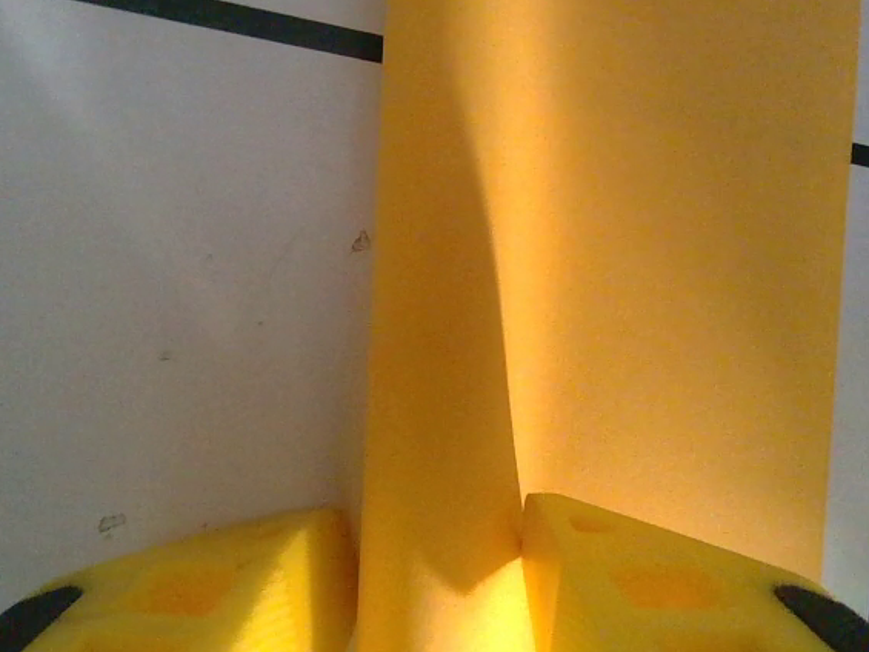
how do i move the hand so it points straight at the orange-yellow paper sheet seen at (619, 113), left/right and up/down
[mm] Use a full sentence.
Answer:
The end effector points straight at the orange-yellow paper sheet after shifting 29 mm right and 57 mm up.
